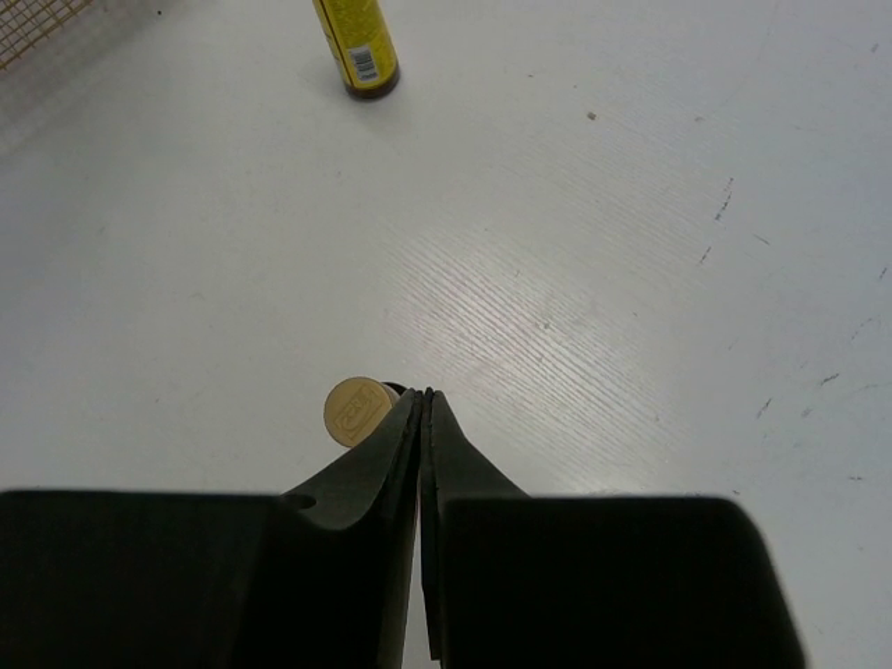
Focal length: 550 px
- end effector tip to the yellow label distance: 31 cm
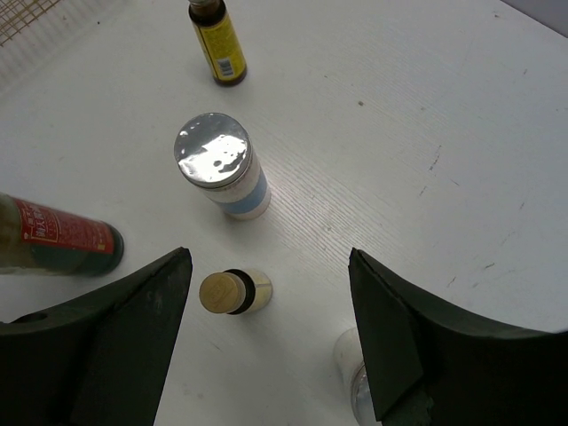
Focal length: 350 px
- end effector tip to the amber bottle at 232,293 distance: 10 cm
